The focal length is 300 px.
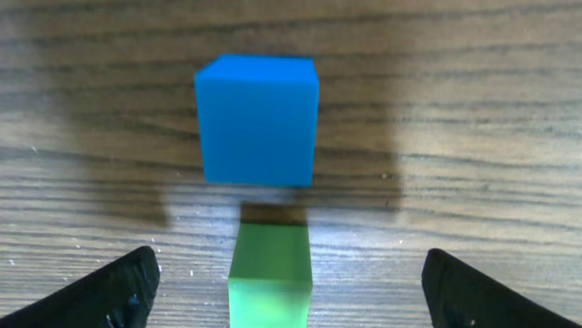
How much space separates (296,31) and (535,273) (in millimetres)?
141

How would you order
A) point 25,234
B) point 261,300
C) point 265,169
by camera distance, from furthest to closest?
point 25,234, point 261,300, point 265,169

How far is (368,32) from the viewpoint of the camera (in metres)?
0.084

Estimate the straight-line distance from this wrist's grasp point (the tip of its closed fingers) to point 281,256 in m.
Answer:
0.003

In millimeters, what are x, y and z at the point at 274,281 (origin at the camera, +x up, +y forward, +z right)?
(-35, 92, -5)

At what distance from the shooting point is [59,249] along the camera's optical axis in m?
0.120

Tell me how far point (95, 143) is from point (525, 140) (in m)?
0.144

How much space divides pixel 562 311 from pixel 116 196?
202mm

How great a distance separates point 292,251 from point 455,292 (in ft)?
0.164

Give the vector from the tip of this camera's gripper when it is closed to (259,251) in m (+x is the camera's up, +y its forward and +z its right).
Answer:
(0.002, 0.003, -0.011)

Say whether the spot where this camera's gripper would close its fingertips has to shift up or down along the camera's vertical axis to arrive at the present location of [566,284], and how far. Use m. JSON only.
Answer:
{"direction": "down", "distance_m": 0.021}

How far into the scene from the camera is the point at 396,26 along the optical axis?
8.3 centimetres

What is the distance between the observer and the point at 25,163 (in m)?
0.102

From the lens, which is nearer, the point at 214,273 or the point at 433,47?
the point at 433,47

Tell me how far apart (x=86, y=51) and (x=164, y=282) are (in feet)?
0.311

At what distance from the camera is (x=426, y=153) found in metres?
0.101

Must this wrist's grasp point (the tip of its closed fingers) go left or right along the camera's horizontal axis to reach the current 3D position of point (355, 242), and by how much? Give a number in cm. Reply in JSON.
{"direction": "right", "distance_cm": 2.6}

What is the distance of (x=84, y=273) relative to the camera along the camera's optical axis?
12.7 cm

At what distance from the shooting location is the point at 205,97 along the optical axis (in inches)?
2.55

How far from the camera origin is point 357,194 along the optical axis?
109 millimetres

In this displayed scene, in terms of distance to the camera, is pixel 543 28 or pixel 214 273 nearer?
pixel 543 28

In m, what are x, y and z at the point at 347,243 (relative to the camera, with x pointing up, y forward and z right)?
(-0.031, 0.119, 0.023)

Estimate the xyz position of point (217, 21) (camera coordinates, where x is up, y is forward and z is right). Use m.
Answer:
(0.040, 0.082, -0.020)

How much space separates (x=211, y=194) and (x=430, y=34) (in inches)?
3.43

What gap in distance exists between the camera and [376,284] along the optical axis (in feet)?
0.427

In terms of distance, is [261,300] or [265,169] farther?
[261,300]

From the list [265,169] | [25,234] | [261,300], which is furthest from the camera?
[25,234]
